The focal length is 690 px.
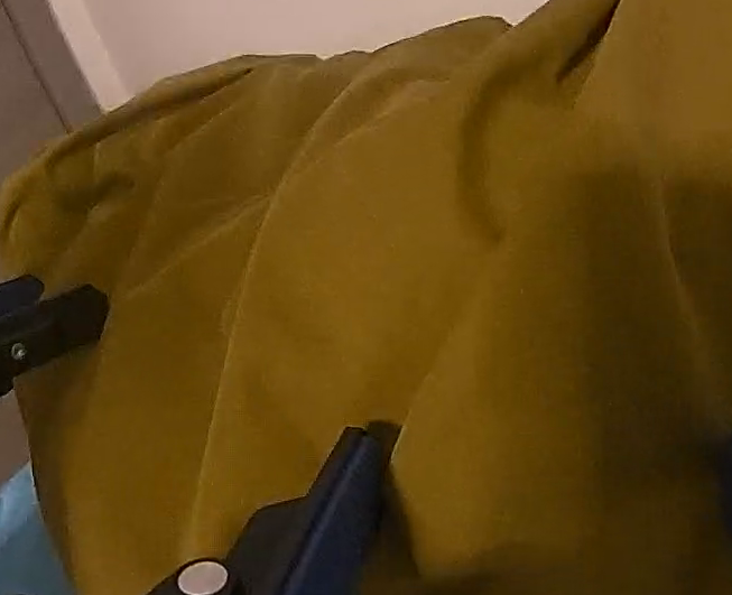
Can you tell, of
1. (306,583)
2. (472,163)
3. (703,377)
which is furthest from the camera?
(472,163)

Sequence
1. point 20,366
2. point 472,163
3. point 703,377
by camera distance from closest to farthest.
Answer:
1. point 703,377
2. point 472,163
3. point 20,366

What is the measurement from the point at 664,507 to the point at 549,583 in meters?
0.022

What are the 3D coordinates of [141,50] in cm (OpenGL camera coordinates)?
(-38.1, 38.2, -102.2)

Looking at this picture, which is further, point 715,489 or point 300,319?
point 300,319

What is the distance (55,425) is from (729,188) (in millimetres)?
220

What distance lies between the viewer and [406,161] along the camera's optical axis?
0.457 ft

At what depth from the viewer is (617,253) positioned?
0.108 metres

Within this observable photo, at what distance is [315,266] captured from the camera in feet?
0.461

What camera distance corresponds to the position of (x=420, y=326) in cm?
12.5

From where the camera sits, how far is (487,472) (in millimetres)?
102

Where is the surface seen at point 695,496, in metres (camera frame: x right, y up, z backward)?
(0.051, -0.033, -0.096)

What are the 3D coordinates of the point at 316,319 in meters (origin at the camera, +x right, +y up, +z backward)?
(-0.010, -0.004, -0.137)

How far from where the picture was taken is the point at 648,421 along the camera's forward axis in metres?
0.101

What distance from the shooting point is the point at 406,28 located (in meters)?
0.430

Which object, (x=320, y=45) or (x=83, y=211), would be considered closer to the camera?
(x=83, y=211)

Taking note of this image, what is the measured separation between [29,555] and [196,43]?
64.3cm

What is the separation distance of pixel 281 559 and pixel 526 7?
0.322m

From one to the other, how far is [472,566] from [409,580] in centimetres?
1.1

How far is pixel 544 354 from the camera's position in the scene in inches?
4.12

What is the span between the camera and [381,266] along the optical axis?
13.3cm

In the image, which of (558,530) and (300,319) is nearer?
(558,530)

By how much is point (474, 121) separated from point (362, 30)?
374 mm
